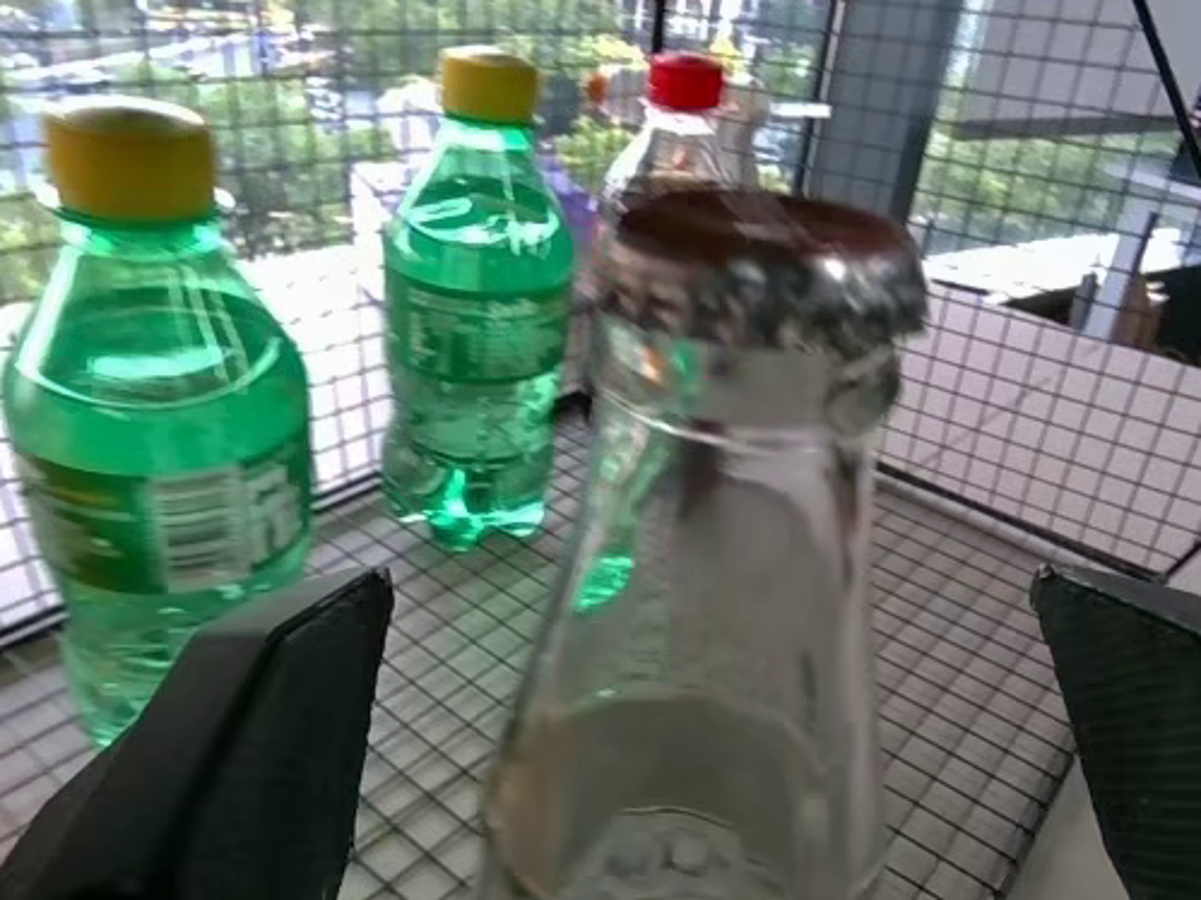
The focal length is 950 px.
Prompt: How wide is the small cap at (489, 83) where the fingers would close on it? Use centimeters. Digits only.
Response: 2.8

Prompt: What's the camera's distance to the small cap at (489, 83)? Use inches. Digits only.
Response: 10.8

